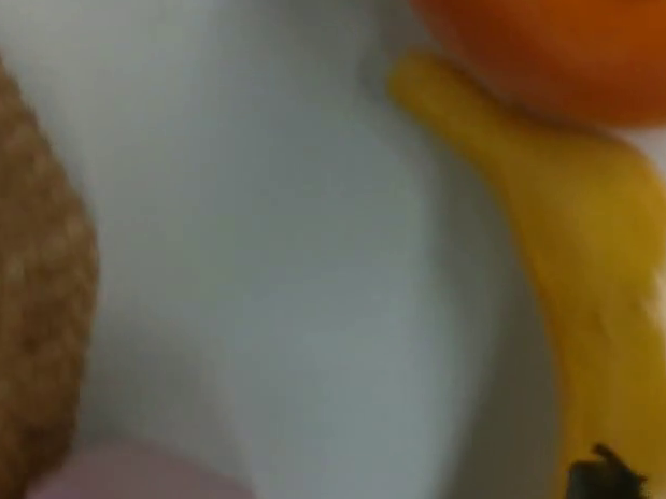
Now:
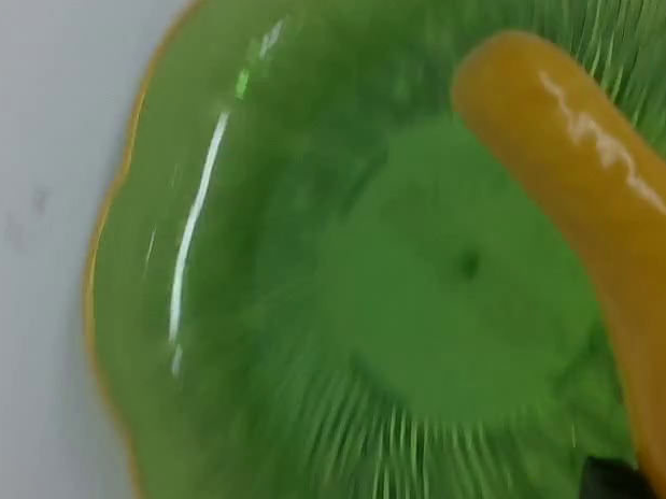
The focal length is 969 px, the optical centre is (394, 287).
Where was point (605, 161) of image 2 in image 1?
moved
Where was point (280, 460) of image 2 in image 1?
out of view
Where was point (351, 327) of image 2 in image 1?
out of view
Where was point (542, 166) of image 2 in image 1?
moved
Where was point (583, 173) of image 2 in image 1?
moved
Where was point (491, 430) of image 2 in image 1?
out of view
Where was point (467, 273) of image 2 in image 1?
out of view
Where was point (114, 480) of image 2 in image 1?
out of view
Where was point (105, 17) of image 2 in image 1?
out of view
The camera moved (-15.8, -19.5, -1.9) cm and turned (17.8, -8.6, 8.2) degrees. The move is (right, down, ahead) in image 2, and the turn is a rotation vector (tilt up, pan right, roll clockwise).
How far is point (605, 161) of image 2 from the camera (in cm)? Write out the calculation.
Match in image 1: it moved, so can't triangulate
Depth by eye ~ 9.6 cm
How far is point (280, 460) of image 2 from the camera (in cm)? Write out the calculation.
Match in image 1: out of view, so can't triangulate
Depth by eye ~ 32.9 cm
